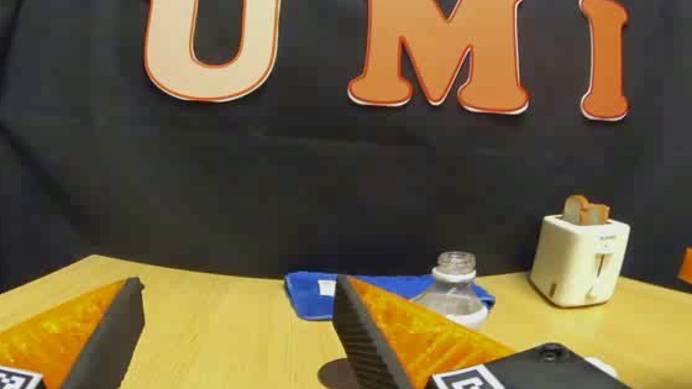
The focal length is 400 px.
[request] In this picture, how far from the camera is pixel 230,285? Reply in plain English.
[reply] Measured from the camera, pixel 230,285 is 712 mm away.
[request] Figure out whether pixel 234,334 or pixel 464,175 is nearer the camera. Reply in plain English.
[reply] Comparing pixel 464,175 with pixel 234,334, the nearer to the camera is pixel 234,334.
[request] How far apart are pixel 221,301 and pixel 464,175 in real space, point to point? Reply in plain English.
[reply] From pixel 221,301 to pixel 464,175 it is 501 mm.
[request] Check if pixel 221,301 is closer to camera than pixel 302,226. Reply YES or NO.
[reply] YES
[request] Given 370 mm, is pixel 543,293 nearer the camera than that? Reply YES or NO.
[reply] NO
